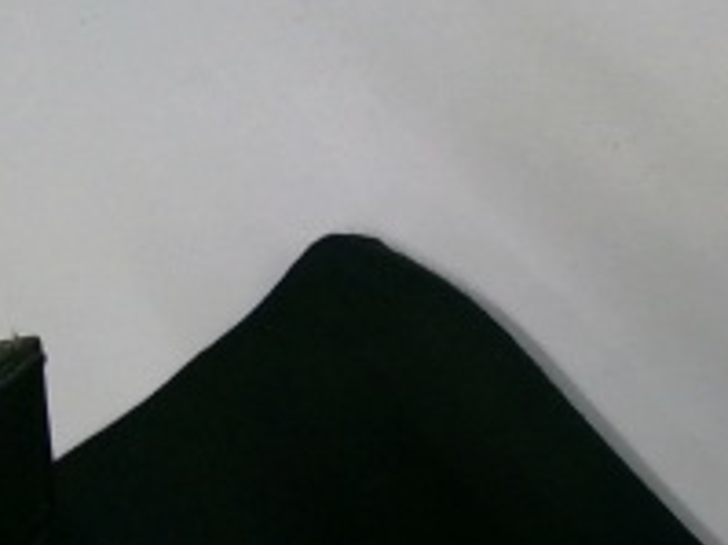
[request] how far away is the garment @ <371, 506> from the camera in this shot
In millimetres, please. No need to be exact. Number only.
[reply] 139
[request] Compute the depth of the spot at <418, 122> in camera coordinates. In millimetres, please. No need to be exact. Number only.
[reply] 179
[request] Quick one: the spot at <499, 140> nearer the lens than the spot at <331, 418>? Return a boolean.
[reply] false
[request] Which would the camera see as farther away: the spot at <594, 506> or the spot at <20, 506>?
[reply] spot at <594, 506>
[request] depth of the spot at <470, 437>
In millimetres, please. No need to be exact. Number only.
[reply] 140
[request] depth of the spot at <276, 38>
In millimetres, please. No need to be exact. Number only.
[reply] 198
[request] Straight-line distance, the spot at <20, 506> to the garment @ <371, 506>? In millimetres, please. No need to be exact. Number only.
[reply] 70
